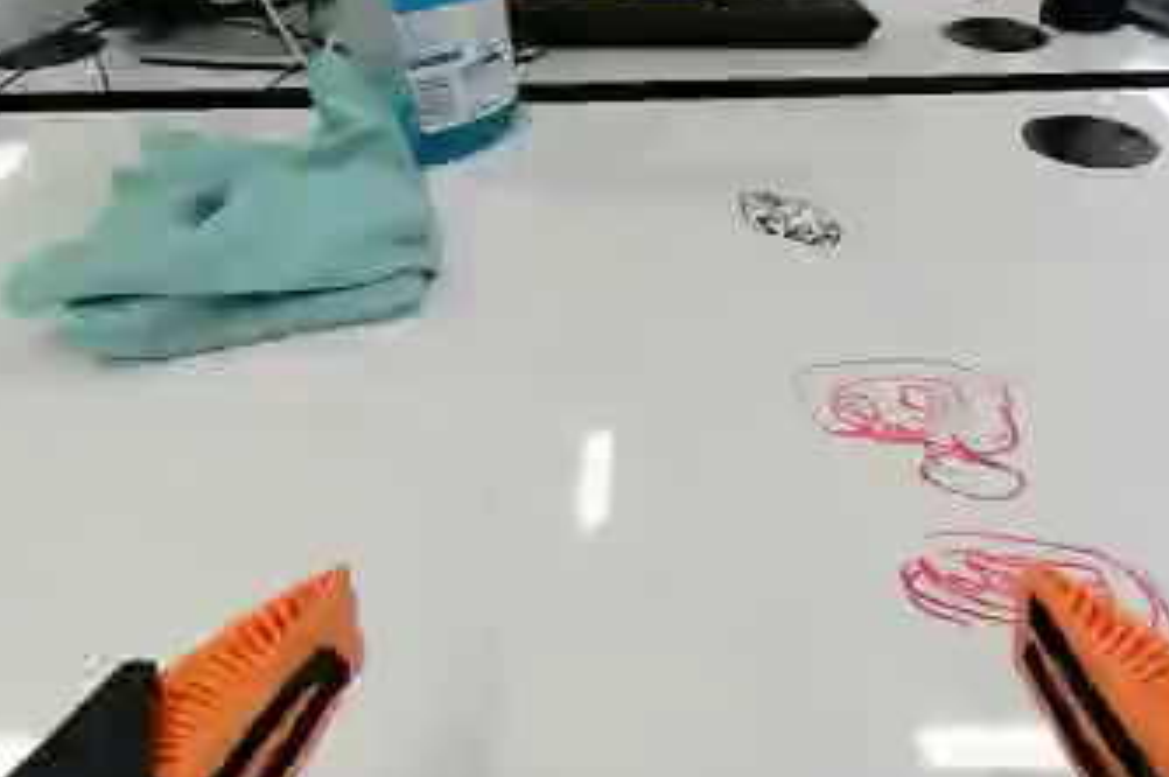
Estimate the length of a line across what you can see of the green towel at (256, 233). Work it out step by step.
Actual span ≈ 20.0 cm
Endpoints: (62, 323), (412, 162)
Span in the image = √((412 − 62)² + (323 − 162)²) = 385 px
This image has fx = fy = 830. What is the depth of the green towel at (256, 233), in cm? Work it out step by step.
Depth = focal length × actual span ÷ span in the image = 830 × 20.0 ÷ 385 = 43.1 cm
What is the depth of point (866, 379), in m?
0.38
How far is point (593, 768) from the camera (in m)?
0.24
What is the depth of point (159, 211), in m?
0.44
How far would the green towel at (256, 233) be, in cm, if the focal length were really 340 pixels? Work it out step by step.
Depth = focal length × actual span ÷ span in the image = 340 × 20.0 ÷ 385 = 17.7 cm
